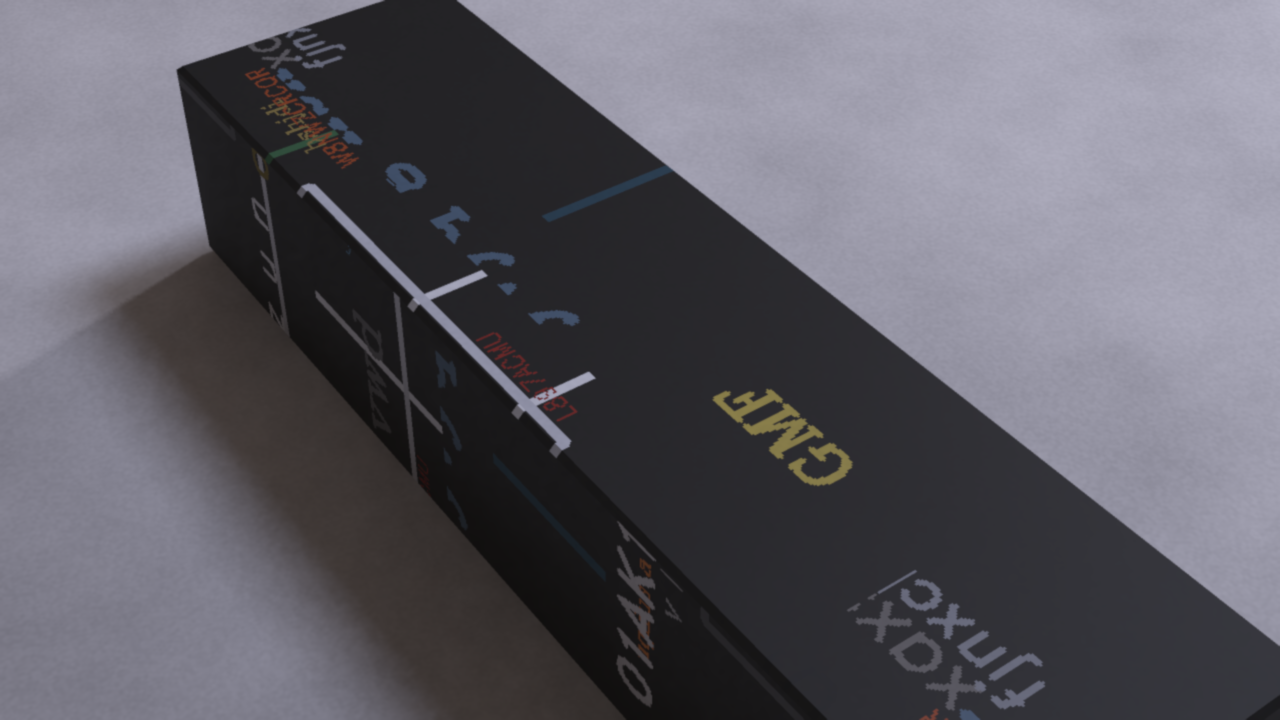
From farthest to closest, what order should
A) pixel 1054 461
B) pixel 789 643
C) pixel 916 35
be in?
pixel 916 35 → pixel 1054 461 → pixel 789 643

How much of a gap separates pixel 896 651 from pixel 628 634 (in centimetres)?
3.6

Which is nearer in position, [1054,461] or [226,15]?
[1054,461]

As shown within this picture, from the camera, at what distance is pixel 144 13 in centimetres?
33.6

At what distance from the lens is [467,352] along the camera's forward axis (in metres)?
0.209

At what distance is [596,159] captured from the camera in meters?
0.240

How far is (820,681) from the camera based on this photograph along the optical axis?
172mm

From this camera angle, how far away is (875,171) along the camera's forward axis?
11.78 inches

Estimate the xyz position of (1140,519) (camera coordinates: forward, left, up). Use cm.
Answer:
(23.7, -6.8, -2.2)

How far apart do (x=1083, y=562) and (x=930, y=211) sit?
116 mm

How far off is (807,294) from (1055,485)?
42mm

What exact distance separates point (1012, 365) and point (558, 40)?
11.7 cm

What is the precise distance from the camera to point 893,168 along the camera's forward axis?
0.300 metres

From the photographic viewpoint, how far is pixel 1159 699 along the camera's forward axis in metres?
0.171

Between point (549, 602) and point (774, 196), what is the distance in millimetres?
102

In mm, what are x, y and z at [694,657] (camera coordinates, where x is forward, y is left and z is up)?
(187, -6, -32)

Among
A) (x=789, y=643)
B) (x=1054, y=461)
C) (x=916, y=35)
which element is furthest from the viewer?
(x=916, y=35)

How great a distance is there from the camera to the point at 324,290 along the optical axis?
0.241 meters

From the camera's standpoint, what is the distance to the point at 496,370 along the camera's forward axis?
207 mm

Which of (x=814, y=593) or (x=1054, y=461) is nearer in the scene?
(x=814, y=593)

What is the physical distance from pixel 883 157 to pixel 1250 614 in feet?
0.360

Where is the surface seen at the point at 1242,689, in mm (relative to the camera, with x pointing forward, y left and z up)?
(172, -60, -33)

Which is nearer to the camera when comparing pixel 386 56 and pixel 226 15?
pixel 386 56
